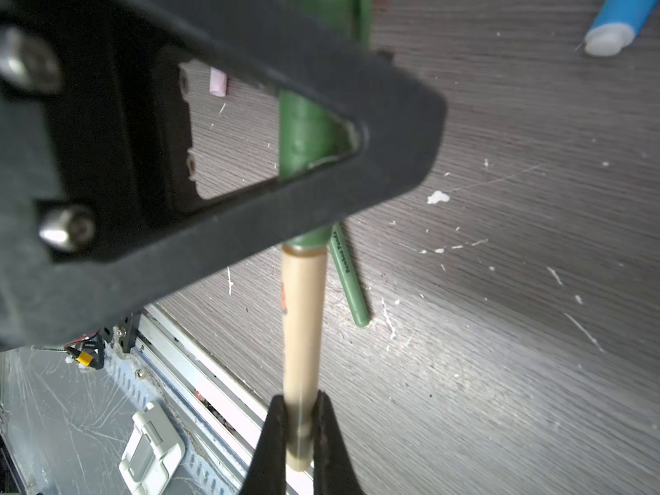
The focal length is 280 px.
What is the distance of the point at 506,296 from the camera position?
0.156 m

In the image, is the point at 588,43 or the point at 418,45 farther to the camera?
the point at 418,45

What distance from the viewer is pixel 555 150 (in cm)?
14.4

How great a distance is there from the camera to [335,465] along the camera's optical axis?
64 mm

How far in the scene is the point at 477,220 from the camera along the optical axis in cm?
15.9

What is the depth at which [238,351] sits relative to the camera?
0.239 m

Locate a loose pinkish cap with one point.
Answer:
[218,83]

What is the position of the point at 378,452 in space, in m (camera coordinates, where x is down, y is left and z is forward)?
(0.130, -0.032, 0.190)

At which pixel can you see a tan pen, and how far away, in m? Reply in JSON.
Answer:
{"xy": [303, 326], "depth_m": 0.067}

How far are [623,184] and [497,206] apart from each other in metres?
0.045

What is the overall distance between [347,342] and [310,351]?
13.0 cm

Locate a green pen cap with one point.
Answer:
(302, 133)

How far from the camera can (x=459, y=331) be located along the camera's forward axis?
0.166 m

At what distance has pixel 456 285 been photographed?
0.540 feet

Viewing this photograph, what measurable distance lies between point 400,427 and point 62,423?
1.819 ft

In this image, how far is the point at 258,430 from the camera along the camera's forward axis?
9.16 inches

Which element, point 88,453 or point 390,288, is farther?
point 88,453

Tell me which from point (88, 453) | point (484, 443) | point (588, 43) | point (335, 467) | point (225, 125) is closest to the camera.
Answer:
point (335, 467)

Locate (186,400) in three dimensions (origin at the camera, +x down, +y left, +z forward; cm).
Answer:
(14.9, 14.9, 27.2)
